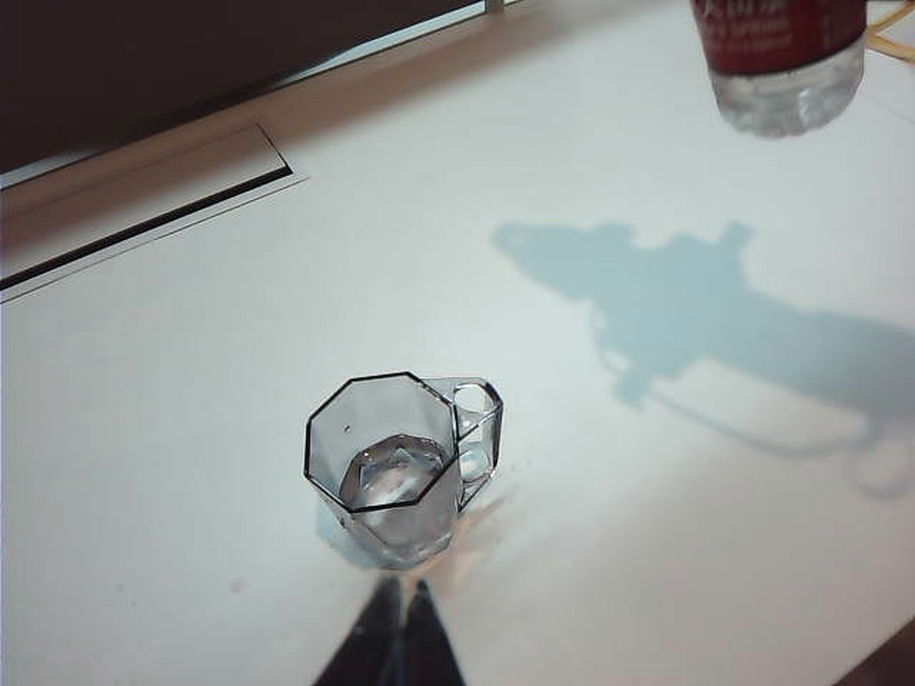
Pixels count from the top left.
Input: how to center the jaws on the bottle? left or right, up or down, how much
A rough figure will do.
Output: 15 cm right and 5 cm up, roughly.
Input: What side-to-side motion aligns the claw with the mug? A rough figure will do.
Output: 4 cm left, more or less.
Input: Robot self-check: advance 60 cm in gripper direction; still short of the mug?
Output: No
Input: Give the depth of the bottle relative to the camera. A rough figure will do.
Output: Roughly 29 cm.
